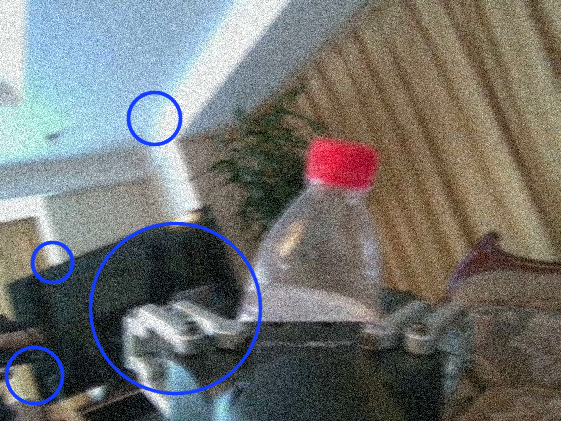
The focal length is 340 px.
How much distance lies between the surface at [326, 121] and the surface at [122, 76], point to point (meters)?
Roughly 1.45 m.
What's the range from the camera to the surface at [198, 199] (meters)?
Roughly 2.71 m.
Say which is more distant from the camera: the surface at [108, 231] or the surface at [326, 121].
The surface at [108, 231] sits farther back.
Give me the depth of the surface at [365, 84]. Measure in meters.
That's 2.33 m.
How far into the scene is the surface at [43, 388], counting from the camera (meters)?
It's roughly 2.19 m from the lens.
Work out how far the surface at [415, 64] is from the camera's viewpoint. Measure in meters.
The camera is 2.07 m from the surface at [415, 64].
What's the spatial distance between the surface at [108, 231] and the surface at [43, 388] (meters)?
It's about 1.41 m.
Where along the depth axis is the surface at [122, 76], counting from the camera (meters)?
Roughly 2.17 m from the viewpoint.
